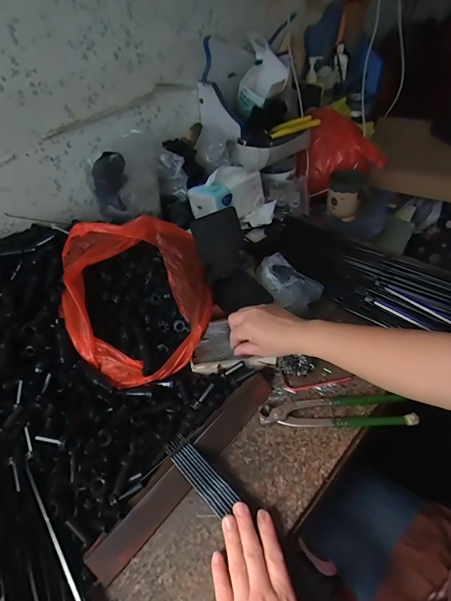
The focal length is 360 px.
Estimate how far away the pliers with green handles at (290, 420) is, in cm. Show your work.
Edge pixels: (259, 419), (415, 413)
True size across the view ≈ 20.5 cm
Apparent size = √((415 - 259)² + (419 - 413)²) = 156 px
Depth = focal length × true size / apparent size = 360 × 20.5 / 156 = 47.3 cm
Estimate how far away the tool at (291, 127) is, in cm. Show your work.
Edge pixels: (269, 134), (320, 119)
True size across the view ≈ 12.4 cm
Apparent size = √((320 - 269)² + (134 - 119)²) = 53 px
Depth = focal length × true size / apparent size = 360 × 12.4 / 53 = 84.2 cm
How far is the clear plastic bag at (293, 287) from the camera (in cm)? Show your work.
Edge pixels: (263, 258), (318, 299)
True size across the view ≈ 11.7 cm
Apparent size = √((318 - 263)² + (299 - 258)²) = 69 px
Depth = focal length × true size / apparent size = 360 × 11.7 / 69 = 61.0 cm
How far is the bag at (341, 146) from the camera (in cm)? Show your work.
Edge pixels: (297, 174), (372, 141)
True size across the view ≈ 20.6 cm
Apparent size = √((372 - 297)² + (174 - 141)²) = 82 px
Depth = focal length × true size / apparent size = 360 × 20.6 / 82 = 90.4 cm
